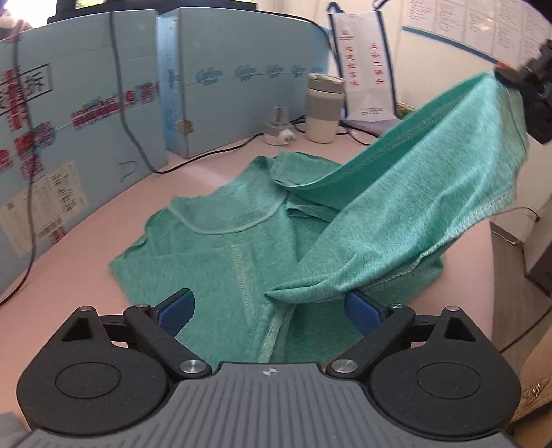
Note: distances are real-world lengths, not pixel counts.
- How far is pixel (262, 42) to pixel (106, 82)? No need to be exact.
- 324 millimetres
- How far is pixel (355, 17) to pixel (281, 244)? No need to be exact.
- 595 millimetres
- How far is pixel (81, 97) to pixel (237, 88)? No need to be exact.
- 298 millimetres
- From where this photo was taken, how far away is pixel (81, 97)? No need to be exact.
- 228 millimetres
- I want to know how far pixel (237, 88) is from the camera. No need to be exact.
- 444 millimetres
